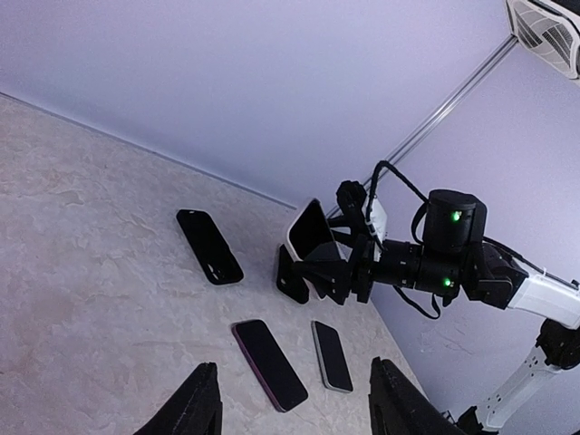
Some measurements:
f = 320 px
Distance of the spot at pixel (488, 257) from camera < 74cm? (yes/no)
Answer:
yes
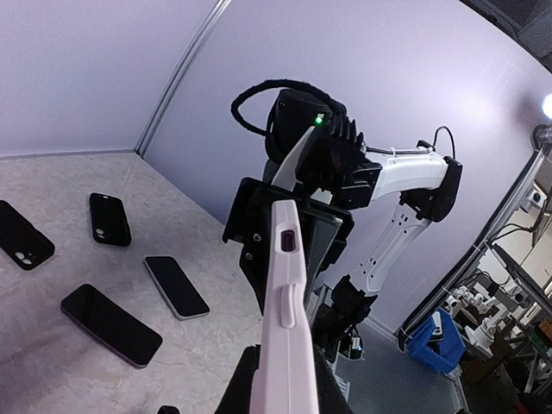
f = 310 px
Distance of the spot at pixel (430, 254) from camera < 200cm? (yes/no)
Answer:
yes
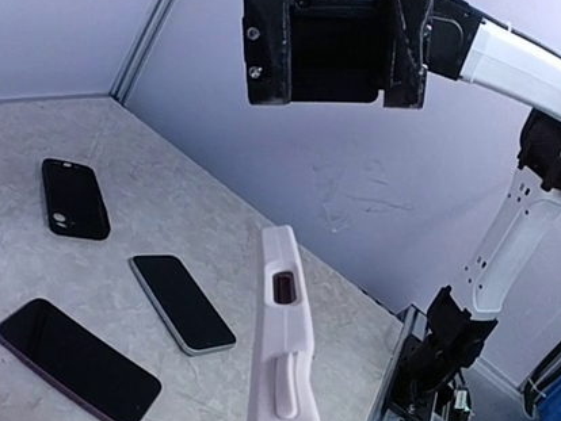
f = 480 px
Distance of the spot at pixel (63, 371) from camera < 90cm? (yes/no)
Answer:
yes
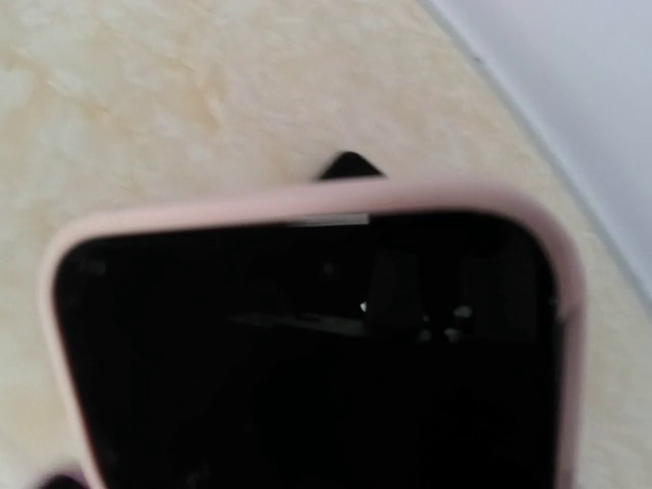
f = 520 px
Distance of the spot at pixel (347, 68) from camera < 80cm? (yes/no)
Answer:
yes
